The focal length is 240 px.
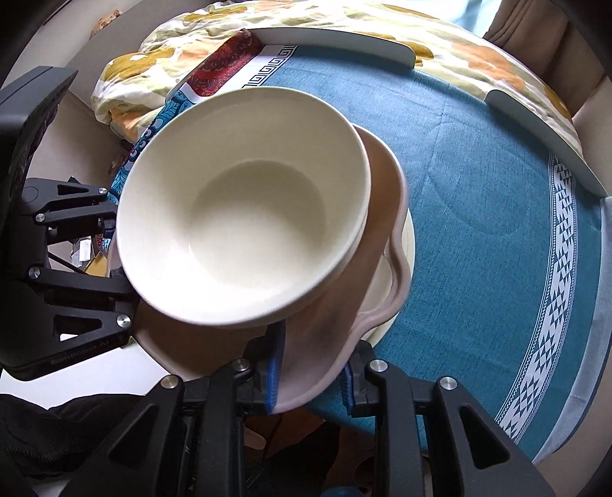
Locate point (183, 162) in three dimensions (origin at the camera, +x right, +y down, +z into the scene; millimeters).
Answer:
(-66, -53, 106)

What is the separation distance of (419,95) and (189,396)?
0.333 metres

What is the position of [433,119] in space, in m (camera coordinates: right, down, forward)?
(0.140, -0.156, 0.198)

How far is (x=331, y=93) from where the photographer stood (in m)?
0.218

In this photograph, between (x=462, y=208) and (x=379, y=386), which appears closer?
(x=379, y=386)

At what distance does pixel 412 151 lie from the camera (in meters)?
0.194

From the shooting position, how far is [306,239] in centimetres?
11.3

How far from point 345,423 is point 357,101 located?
12.49 inches

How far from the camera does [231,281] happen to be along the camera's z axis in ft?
0.374

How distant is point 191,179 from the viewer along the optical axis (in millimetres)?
114

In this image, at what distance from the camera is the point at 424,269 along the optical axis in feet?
0.566

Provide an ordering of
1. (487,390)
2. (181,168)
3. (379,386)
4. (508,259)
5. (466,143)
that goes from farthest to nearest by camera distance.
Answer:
(466,143) > (508,259) > (487,390) > (181,168) > (379,386)

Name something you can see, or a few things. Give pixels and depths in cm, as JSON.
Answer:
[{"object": "table", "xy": [477, 191], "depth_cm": 17.7}]

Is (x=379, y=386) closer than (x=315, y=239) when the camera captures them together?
Yes

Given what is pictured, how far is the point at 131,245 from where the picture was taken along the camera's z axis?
0.279 feet

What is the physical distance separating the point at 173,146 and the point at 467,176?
24.5 cm

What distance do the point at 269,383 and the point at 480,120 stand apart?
0.333 metres

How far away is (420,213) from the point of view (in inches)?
7.17
